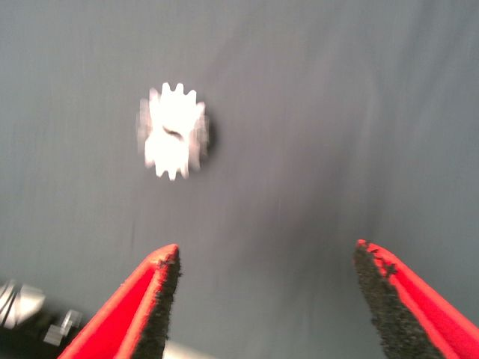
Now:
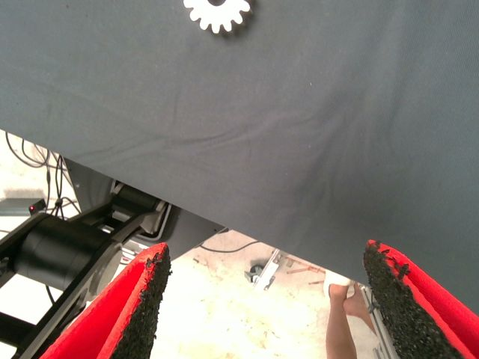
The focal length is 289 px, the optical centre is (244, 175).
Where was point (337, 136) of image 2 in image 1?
[309, 262]
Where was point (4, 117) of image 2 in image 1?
out of view
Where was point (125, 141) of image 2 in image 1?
[79, 269]
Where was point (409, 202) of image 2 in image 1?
hidden
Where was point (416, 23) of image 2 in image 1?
[378, 156]
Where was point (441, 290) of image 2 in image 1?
on the gripper
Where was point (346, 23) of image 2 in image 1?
[310, 155]
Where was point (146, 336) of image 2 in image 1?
on the gripper
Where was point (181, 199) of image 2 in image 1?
hidden
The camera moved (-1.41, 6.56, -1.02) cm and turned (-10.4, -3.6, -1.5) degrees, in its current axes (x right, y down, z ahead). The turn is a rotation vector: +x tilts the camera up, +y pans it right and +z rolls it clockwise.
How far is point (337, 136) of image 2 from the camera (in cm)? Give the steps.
Same point in image 1: (309, 262)
Lens distortion: small
Corrected for the turn = (309, 262) rotated by (10.4, 3.6, 1.5) degrees = (324, 210)
Shift in y = 210 - 136 = 74 px
Pixels from centre = 210 - 175 = 35 px
Depth = (focal length × move down - pixels from centre × move ahead) / shift = (289 × 6.56 - 35 × (-1.02)) / 74 = (1895.84 - (-35.7)) / 74 = 1931.54 / 74 = 26.1 cm
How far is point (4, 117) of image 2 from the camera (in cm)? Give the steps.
Same point in image 1: out of view, so can't triangulate
Depth ≈ 28.2 cm
